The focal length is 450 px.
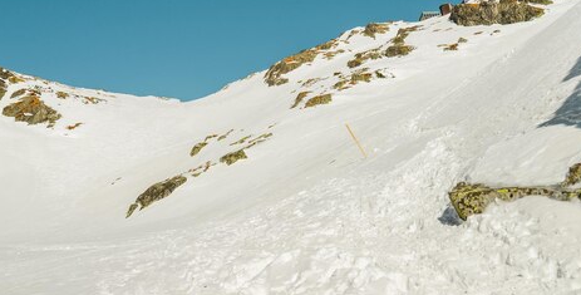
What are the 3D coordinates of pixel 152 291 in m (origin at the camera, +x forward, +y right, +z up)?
(10.55, -3.27, -3.41)

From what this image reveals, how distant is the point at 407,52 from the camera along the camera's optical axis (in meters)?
58.1

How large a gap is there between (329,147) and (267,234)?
13.3m

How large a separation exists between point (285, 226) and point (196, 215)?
8.96 meters

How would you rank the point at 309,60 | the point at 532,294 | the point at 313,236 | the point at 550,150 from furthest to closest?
the point at 309,60 > the point at 313,236 > the point at 550,150 > the point at 532,294

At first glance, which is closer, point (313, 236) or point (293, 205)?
point (313, 236)

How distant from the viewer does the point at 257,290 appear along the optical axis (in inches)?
384

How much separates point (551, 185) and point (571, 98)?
6206 mm

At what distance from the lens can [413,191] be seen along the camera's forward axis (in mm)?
13490

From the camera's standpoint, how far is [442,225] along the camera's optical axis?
34.8 ft

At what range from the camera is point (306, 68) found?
72.4m

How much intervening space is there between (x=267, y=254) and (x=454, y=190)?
16.3 feet

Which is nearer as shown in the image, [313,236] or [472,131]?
[313,236]

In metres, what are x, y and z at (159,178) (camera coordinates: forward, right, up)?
(36.69, -10.69, -2.58)

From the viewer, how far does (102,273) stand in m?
12.8

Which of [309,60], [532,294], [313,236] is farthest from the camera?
[309,60]

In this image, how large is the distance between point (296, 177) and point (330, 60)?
180 feet

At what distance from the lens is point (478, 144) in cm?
1448

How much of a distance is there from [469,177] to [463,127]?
645cm

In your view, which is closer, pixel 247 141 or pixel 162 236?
pixel 162 236

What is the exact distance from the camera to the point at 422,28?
7384cm

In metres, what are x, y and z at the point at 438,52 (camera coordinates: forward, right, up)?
(53.97, 17.64, 11.35)

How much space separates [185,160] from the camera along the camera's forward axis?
4098 centimetres
